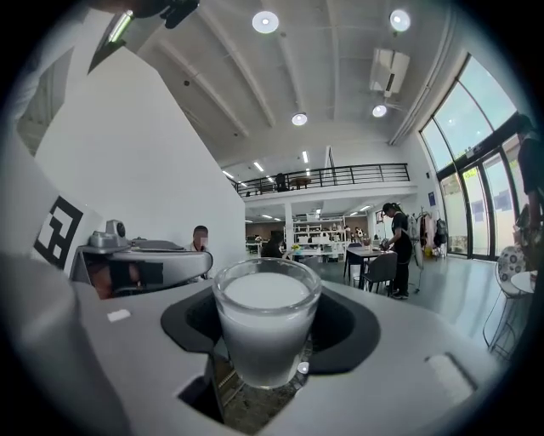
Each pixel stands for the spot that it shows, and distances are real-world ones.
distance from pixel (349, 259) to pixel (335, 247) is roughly 1.79 m
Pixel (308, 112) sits 4.10 m from the camera.
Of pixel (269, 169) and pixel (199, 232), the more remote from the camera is pixel (269, 169).
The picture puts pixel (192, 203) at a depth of 1.78 m.
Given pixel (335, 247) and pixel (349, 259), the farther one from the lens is pixel (335, 247).
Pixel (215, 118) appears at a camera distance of 4.31 m.
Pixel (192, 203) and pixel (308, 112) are 5.25 m apart.
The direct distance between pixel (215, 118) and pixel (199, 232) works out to 5.34 m.
